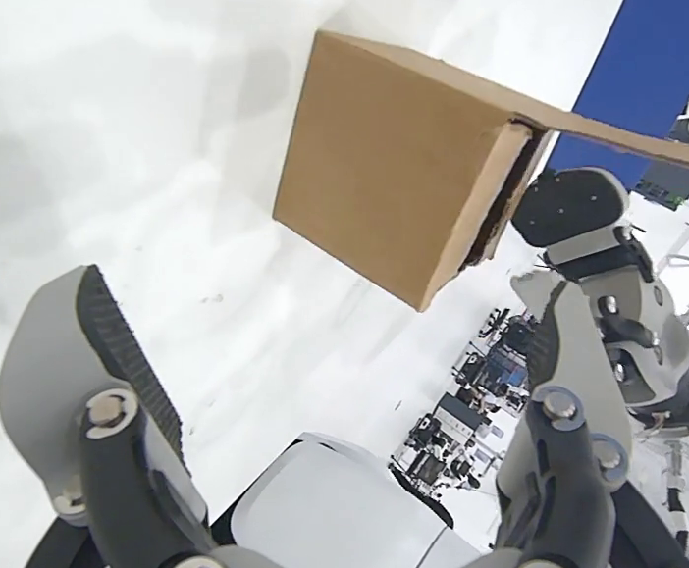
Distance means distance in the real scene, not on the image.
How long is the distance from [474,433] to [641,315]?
7.360m

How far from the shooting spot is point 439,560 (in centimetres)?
48.3

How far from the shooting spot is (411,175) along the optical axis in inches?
6.70

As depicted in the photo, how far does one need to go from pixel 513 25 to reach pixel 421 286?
23.7 centimetres

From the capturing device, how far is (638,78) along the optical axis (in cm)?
86.3

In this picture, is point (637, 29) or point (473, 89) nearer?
point (473, 89)

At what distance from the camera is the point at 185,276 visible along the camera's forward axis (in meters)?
0.189

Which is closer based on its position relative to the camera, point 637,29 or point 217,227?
point 217,227

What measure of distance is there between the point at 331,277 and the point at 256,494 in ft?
1.122

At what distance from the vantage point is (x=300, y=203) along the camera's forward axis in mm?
202

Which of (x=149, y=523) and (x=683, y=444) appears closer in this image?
(x=149, y=523)

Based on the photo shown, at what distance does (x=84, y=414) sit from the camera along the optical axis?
0.258ft

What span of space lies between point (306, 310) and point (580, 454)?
0.228 meters

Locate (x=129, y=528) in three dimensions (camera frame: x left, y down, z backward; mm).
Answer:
(30, 34, -65)

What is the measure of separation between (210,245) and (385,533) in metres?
0.428

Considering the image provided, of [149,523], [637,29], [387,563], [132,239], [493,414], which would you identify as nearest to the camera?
[149,523]

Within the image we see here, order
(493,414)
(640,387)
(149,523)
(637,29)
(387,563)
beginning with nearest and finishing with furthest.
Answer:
(149,523), (640,387), (387,563), (637,29), (493,414)

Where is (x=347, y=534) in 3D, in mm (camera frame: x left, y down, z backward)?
(-3, 266, -493)

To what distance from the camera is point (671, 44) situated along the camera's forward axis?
801mm

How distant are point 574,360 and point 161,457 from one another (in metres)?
0.084

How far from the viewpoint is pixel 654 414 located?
26.5cm

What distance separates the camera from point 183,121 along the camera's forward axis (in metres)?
0.147

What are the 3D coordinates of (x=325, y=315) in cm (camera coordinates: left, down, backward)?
(1.3, 2.2, -32.7)
